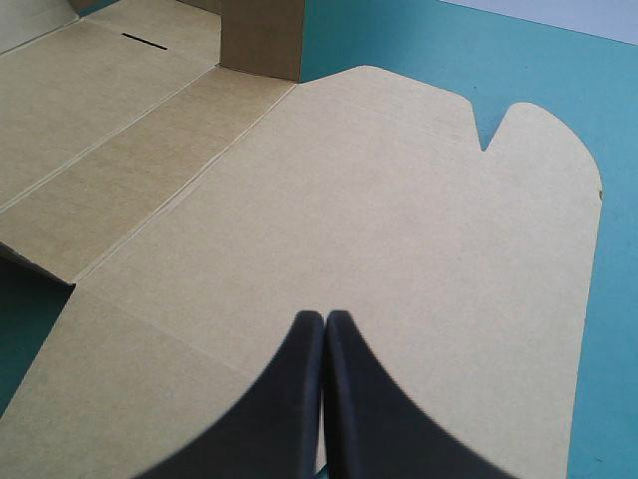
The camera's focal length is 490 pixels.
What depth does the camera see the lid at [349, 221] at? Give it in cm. roughly 36.2 cm
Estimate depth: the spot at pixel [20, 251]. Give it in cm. roughly 31.2 cm
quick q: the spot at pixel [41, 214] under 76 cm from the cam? yes
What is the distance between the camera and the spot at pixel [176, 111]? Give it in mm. roughly 436 mm
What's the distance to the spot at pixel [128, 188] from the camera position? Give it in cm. roughly 36.3 cm
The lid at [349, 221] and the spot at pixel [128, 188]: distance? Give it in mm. roughly 164 mm
